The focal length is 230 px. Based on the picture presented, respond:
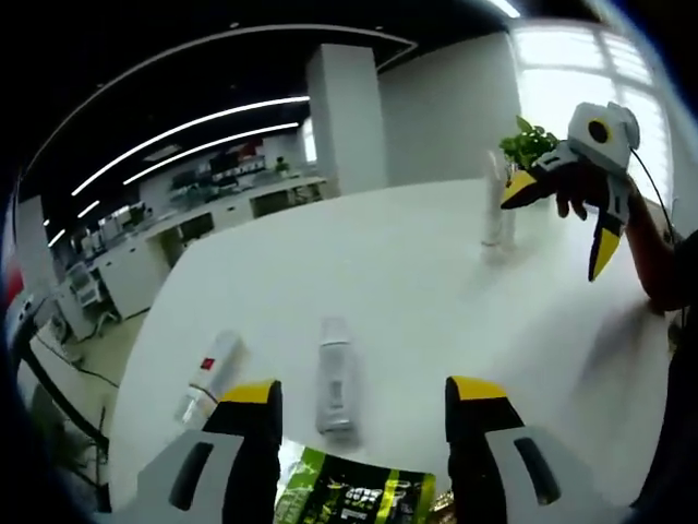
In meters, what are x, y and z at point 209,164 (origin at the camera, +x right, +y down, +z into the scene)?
(-3.268, -2.415, 3.796)

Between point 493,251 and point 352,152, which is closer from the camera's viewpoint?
point 493,251

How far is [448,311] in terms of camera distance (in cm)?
26.1

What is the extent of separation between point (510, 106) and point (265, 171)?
15.294ft

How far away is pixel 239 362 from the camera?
0.219 metres

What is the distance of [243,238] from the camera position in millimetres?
638

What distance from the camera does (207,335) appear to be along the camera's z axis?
10.31 inches

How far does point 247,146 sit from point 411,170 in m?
3.528

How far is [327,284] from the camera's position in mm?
349

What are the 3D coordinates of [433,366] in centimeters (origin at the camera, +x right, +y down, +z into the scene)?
(6.8, 8.4, 19.7)

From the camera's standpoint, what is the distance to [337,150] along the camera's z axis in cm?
245.3

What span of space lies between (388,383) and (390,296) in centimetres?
13.5

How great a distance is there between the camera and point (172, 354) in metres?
0.227

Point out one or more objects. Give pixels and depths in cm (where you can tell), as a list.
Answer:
- small green plant [528,145]: 64.9 cm
- green packet [351,498]
- red label [208,364]: 18.2 cm
- white table [436,284]: 31.4 cm
- pillar [343,120]: 230.1 cm

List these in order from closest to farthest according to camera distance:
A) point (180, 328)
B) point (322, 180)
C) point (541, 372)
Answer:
point (541, 372), point (180, 328), point (322, 180)

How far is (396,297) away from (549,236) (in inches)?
18.09

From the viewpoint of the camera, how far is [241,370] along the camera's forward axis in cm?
21.0

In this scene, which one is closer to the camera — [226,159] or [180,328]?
[180,328]
